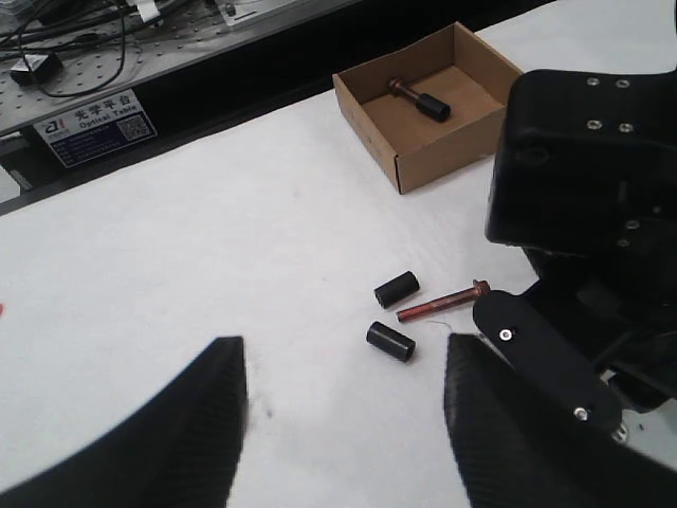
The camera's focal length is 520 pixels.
Question: In the frame, is the white cloth at pixel (259, 232) to the right or to the left of the cardboard box at pixel (452, 66)? Answer in JSON.
Answer: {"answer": "left"}

Question: Compared with the rust-coloured bolt at pixel (450, 298), is the white cloth at pixel (259, 232) further right or left in the photo? Answer in JSON.
Answer: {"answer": "left"}

Question: Against the rust-coloured bolt at pixel (450, 298), is the cardboard box at pixel (452, 66) nearer to or farther from the camera? Reply closer or farther. Answer in JSON.
Answer: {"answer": "farther"}

